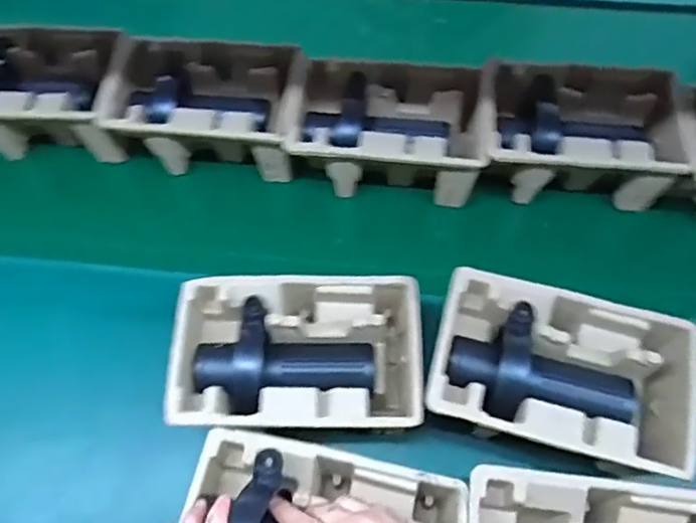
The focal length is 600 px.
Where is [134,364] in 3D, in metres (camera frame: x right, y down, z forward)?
(-0.268, 0.129, 0.749)

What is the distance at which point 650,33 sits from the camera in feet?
4.17

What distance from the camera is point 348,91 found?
703mm

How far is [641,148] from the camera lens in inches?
25.20

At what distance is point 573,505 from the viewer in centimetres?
48.9

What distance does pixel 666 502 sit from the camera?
1.581 ft

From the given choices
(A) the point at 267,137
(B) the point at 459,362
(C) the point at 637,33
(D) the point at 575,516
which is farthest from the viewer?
(C) the point at 637,33

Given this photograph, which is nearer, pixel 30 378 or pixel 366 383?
pixel 366 383

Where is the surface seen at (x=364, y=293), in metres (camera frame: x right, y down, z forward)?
(0.016, 0.031, 0.576)

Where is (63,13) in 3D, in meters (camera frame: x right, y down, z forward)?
(-0.618, -0.539, 1.299)

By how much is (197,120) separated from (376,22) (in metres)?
1.17

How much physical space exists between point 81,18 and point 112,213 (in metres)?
0.76

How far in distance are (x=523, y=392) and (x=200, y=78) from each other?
0.52 m

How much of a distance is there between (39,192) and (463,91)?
1.983 feet

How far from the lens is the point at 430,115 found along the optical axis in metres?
0.72

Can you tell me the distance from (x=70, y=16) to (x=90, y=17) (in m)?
0.07

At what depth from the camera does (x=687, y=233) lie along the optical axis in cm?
84.6

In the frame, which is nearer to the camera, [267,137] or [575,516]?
[575,516]

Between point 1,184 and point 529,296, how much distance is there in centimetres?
74.8

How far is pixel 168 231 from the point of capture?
0.84m

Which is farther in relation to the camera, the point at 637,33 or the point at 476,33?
the point at 476,33

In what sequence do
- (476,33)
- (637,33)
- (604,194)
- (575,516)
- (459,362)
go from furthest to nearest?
(476,33) > (637,33) > (604,194) > (459,362) > (575,516)

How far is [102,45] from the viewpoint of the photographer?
0.76 m
